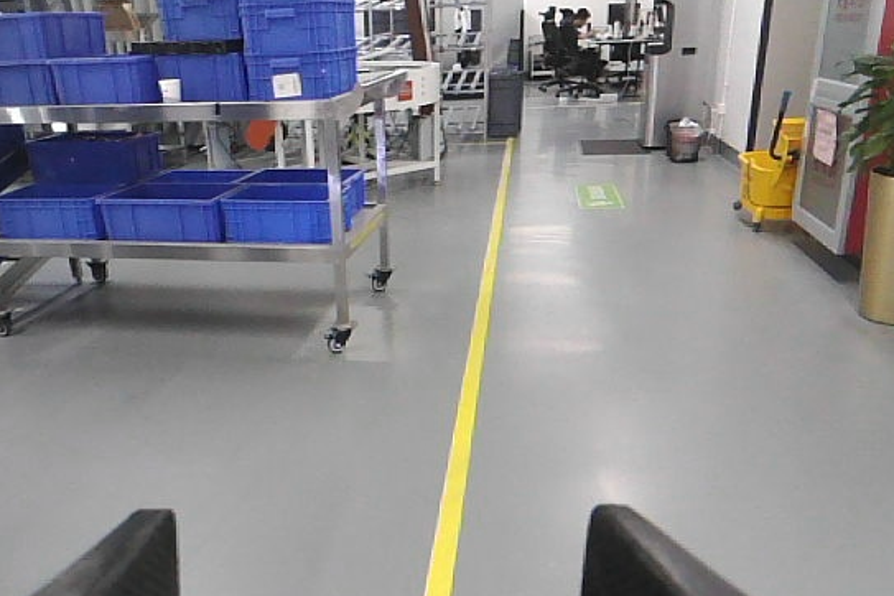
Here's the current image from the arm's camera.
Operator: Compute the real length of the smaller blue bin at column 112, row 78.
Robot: 1.2 ft.
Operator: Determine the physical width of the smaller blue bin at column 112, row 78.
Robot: 0.5 ft.
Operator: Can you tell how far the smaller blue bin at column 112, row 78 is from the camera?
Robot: 9.3 ft.
